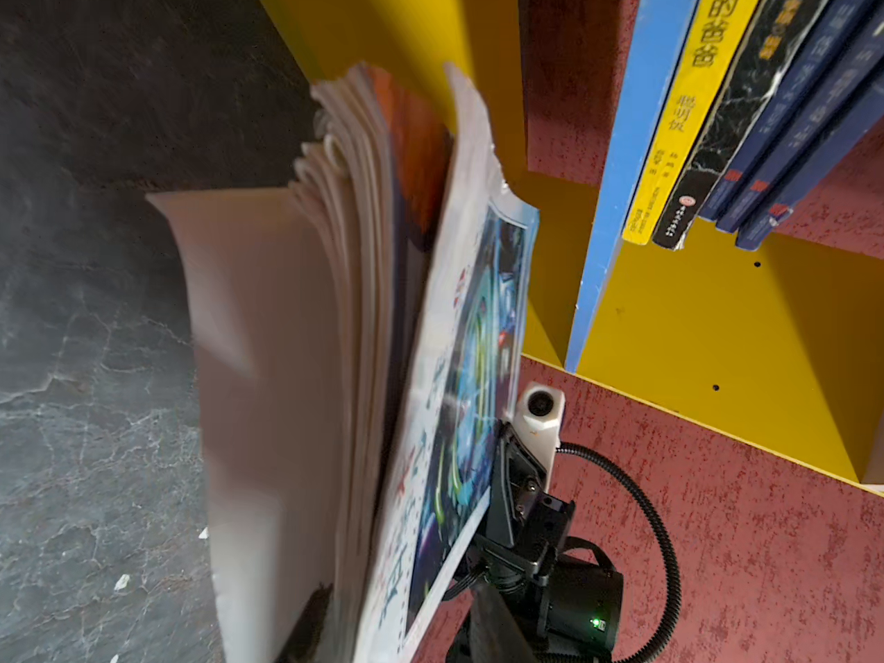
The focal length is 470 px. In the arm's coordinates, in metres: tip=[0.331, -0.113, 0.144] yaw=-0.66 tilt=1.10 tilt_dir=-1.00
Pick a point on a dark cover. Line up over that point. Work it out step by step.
Dark cover: pixel (819, 157)
Going straight down, the gripper lands at: (2, 374)
Error right in the picture ≈ 0.161 m
Error up in the picture ≈ 0.040 m
Picture right, in the arm's axes = (cos(yaw), sin(yaw)) = (cos(-0.66), sin(-0.66)) = (0.790, -0.613)
Picture up, in the arm's axes = (-sin(yaw), cos(yaw)) = (0.613, 0.790)
Move = error right × picture right + error up × picture up = 0.161 × (0.790, -0.613) + 0.040 × (0.613, 0.790) = (0.152, -0.067) m
New position = tip + move = (0.331, -0.113) + (0.152, -0.067) = (0.483, -0.180) m
Distance to move = √(0.152² + (-0.067)²) = 0.166 m
Lined up before the move (within 0.02 m)? 0.166 ≥ 0.02, so no
